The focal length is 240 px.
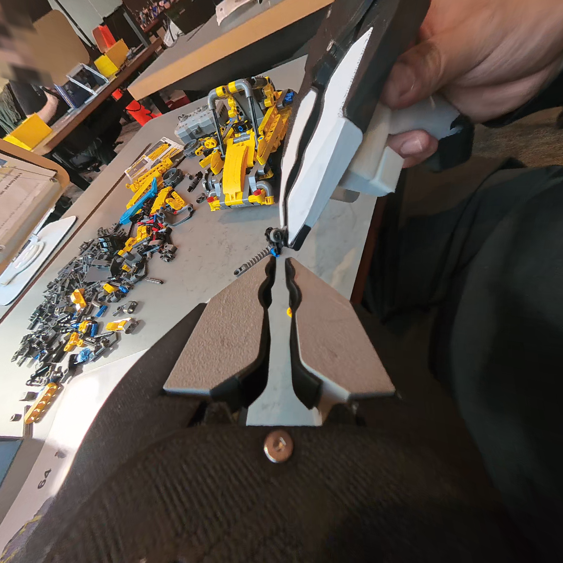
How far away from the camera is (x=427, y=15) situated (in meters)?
0.119

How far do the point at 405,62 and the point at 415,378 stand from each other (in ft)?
0.457

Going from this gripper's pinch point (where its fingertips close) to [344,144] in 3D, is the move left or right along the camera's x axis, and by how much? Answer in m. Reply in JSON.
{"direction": "right", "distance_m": 0.030}

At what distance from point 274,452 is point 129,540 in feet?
0.090

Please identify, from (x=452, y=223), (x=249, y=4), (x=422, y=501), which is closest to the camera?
(x=422, y=501)

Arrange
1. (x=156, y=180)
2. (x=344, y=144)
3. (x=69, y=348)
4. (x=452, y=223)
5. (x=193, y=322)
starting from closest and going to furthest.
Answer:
1. (x=193, y=322)
2. (x=344, y=144)
3. (x=452, y=223)
4. (x=69, y=348)
5. (x=156, y=180)

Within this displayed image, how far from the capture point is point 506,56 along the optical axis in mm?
117

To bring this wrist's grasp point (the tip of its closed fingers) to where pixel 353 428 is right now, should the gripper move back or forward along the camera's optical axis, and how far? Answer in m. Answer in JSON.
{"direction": "back", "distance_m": 0.099}

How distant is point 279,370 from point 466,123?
8.08 inches

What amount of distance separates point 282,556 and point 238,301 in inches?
2.80

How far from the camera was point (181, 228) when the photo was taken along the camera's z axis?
0.326 m

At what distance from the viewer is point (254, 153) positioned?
25.2cm

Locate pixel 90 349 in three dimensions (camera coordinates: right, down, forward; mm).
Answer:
(-217, 78, 269)

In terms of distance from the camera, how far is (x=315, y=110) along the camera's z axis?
14.0 cm

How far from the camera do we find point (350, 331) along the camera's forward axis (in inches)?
3.25

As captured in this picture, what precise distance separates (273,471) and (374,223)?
0.654ft

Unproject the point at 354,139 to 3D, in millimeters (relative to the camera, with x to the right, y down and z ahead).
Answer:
(34, -66, 111)

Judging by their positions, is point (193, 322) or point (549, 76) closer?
point (193, 322)

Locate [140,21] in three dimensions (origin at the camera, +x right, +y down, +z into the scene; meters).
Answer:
(-2.057, -3.788, 3.442)

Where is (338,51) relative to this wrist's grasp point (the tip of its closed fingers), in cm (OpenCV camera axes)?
(3.2, -11.1, -2.3)

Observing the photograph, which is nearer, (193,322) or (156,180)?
(193,322)

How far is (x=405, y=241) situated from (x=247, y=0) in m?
0.600

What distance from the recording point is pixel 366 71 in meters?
0.099

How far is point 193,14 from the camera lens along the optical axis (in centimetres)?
73.9

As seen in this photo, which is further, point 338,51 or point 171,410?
point 338,51

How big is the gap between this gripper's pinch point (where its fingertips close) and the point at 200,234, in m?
0.185

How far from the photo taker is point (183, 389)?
0.065 meters
